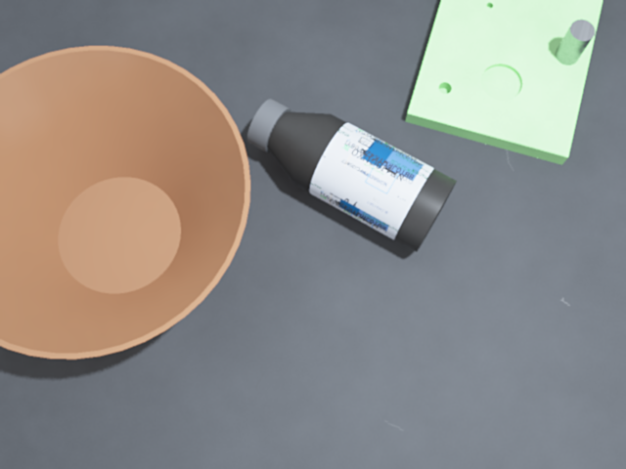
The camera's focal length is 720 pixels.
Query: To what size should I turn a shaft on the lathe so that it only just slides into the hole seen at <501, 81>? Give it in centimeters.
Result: 3 cm
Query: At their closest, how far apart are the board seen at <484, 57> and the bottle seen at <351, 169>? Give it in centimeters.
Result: 3 cm
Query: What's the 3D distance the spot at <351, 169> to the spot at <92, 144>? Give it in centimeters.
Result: 16 cm
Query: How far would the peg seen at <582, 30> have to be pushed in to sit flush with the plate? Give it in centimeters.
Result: 3 cm
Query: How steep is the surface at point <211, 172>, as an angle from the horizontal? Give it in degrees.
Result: 57 degrees
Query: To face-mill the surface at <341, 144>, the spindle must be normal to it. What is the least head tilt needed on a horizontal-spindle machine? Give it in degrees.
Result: 85 degrees
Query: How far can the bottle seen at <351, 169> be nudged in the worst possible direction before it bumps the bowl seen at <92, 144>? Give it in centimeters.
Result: 3 cm
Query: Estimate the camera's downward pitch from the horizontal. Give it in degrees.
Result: 72 degrees
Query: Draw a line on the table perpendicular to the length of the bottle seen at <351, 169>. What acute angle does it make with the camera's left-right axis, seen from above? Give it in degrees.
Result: 59 degrees
